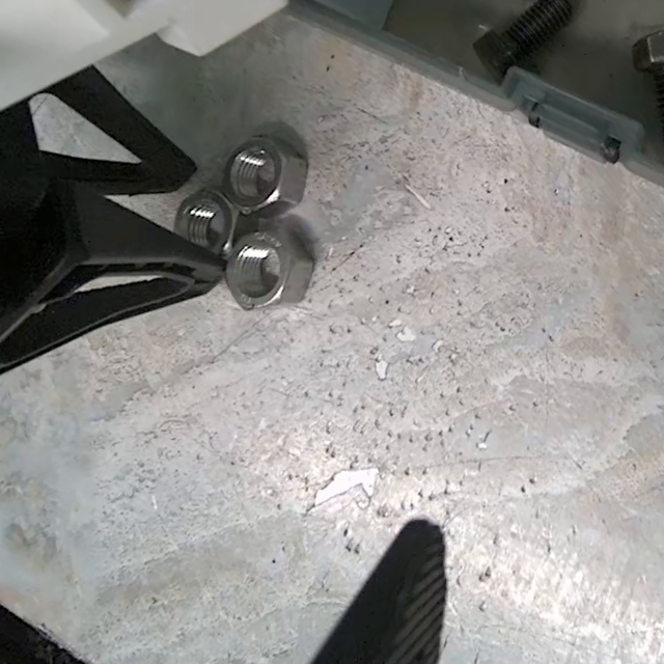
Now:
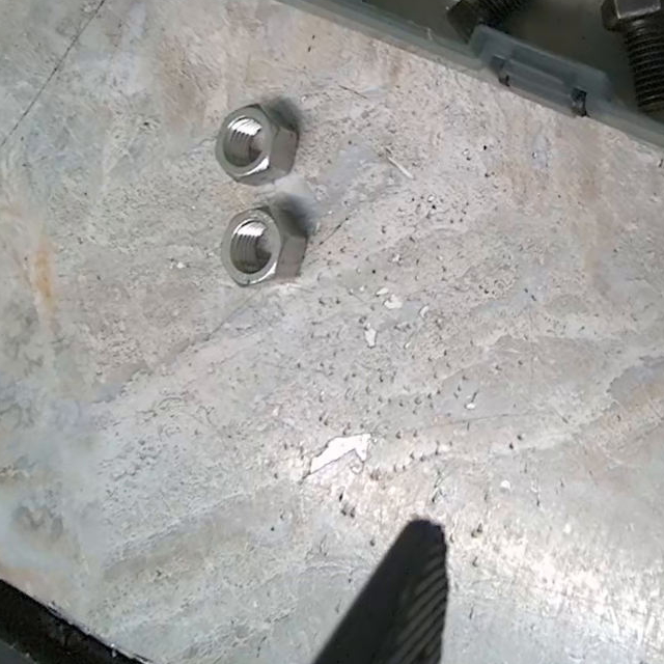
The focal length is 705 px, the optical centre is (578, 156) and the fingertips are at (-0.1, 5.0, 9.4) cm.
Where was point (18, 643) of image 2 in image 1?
out of view
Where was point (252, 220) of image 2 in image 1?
[259, 242]
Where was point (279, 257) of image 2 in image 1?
[286, 281]
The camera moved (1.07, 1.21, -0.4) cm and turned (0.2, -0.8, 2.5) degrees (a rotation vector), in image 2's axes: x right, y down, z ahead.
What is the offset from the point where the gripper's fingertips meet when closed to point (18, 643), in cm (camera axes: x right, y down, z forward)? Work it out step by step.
Same point in image 1: out of view, so can't triangulate
Depth by eye ≈ 24.4 cm
Right of the camera ≈ -19.6 cm
Down from the camera ≈ 15.9 cm
From the fingertips = (right, down, depth) - fingertips = (-19.6, 15.9, 24.4) - (-0.1, 5.0, 9.4) = (-19.5, 10.9, 15.0) cm
Would the fingertips close on that exact spot? no
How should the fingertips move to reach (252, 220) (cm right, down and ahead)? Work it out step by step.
Same point in image 1: (259, 242)
Lens distortion: small
Without the rotation = (259, 242) rotated by (-0.2, 0.8, -2.5) degrees = (275, 258)
Parallax in y = 258 - 220 = 38 px
Pixels from centre = 258 - 156 = 102 px
Depth = (focal length × move down - pixels from centre × move ahead) / parallax = (705 × 1.21 - 102 × (-0.4)) / 38 = (853.05 - (-40.8)) / 38 = 893.85 / 38 = 23.5 cm
Right of the camera ≈ -11.0 cm
Down from the camera ≈ 2.0 cm
From the fingertips = (right, down, depth) - fingertips = (-11.0, 2.0, 23.5) - (-0.1, 5.0, 9.4) = (-10.9, -3.0, 14.1) cm
Would the fingertips close on that exact spot? no
